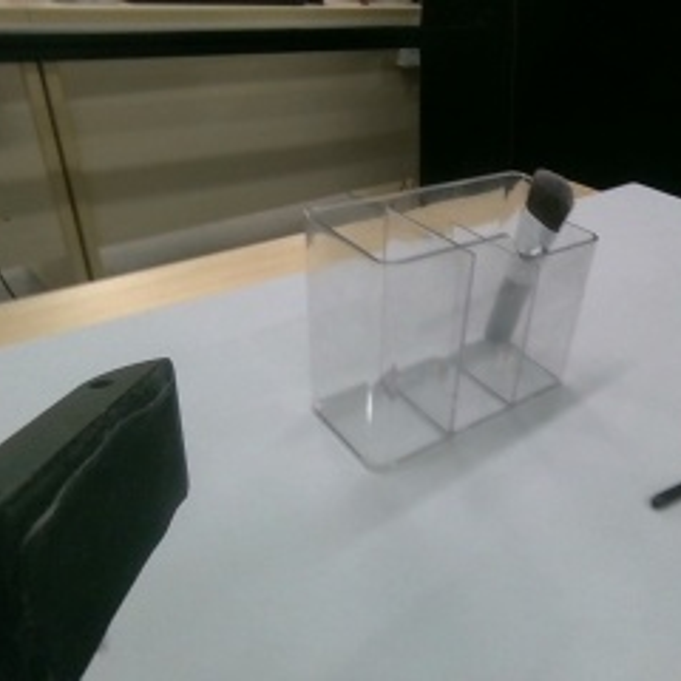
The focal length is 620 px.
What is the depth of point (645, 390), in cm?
33.6
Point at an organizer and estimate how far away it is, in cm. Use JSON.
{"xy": [449, 310], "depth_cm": 24.6}
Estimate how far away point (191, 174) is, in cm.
146.7
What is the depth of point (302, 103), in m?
1.569
